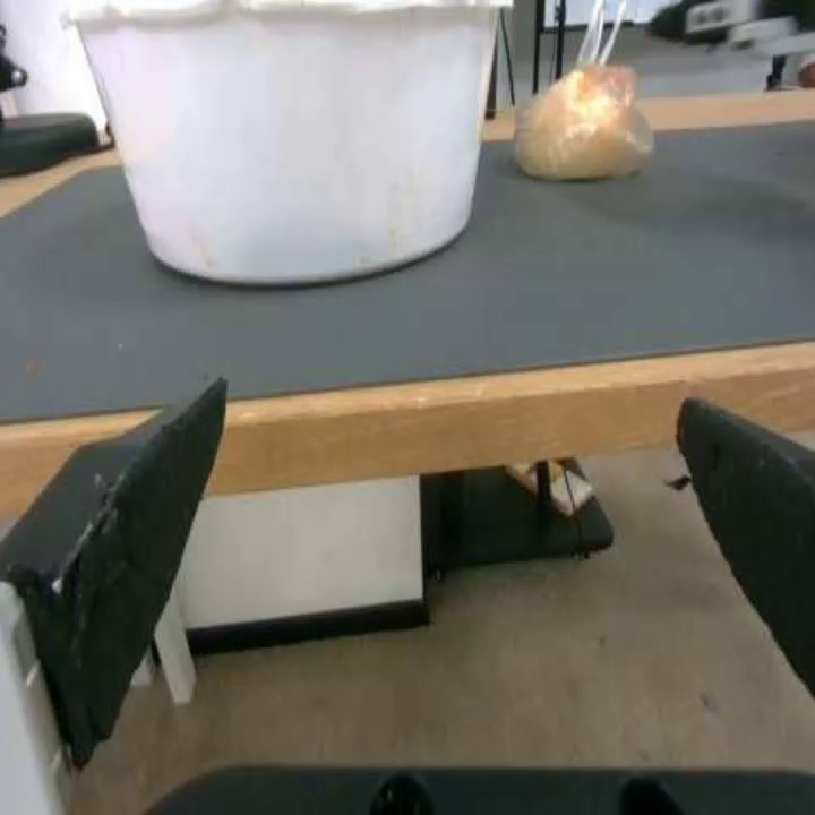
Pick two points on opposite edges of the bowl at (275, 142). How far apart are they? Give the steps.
Real span ~ 18.8 cm
Edges: (116, 142), (480, 142)
Span in the image = 480 - 116 = 364 px
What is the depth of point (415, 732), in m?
0.997
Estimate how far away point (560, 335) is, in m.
0.246
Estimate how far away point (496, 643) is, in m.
1.122
